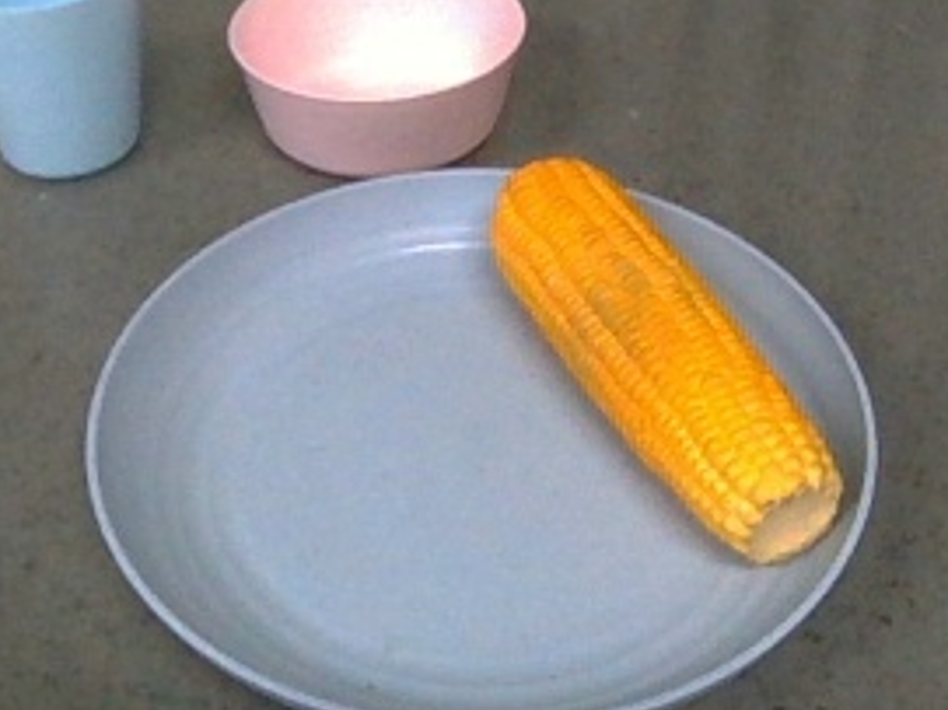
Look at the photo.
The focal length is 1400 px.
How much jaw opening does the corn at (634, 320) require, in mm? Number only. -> 47
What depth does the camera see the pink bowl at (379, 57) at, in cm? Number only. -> 61.2
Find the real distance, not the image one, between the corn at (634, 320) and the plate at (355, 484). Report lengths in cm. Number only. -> 9.5
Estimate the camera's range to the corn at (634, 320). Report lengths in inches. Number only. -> 15.9
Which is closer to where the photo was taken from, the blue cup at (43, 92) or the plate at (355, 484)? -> plate
